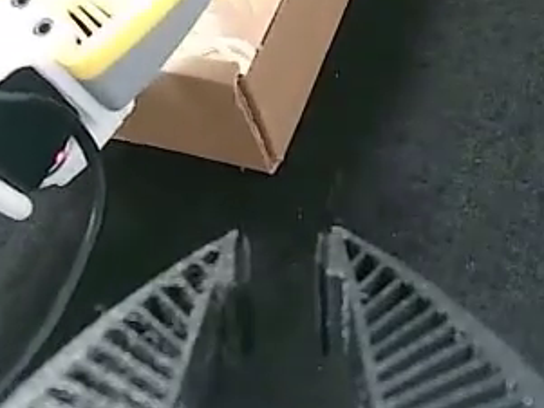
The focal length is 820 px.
(1) Find the depth of point (335, 0).
Solution: 26.8 cm.
(2) Estimate the distance between the camera and point (185, 112).
Solution: 24.0 cm.
(3) What's the range from the camera to point (85, 192)?
Solution: 26.8 cm.
(4) Under 29 cm from the camera, point (304, 383)?
Solution: Yes.
(5) Depth reading at point (33, 55)?
Solution: 18.2 cm.
(6) Camera distance of point (29, 259)?
Solution: 26.2 cm.
(7) How much distance lies between point (335, 0) and point (478, 156), point to point?
Solution: 7.2 cm.
(8) Compute the norm of the vector from point (33, 55) to point (29, 259).
Solution: 9.7 cm.
